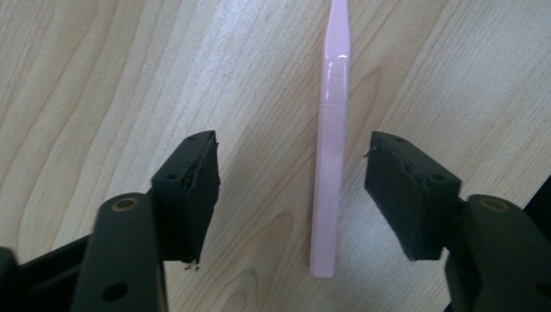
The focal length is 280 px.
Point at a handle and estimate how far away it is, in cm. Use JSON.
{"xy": [328, 161], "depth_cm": 13.0}
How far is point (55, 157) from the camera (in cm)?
13.8
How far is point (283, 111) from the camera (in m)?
0.134
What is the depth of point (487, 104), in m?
0.131
